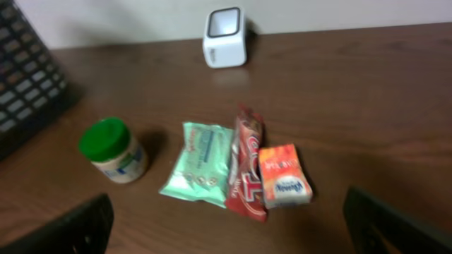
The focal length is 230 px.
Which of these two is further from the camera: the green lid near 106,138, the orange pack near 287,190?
green lid
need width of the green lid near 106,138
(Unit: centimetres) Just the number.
6.2
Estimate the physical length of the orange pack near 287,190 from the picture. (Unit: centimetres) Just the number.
7.0
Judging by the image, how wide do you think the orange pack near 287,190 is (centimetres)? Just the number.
4.6
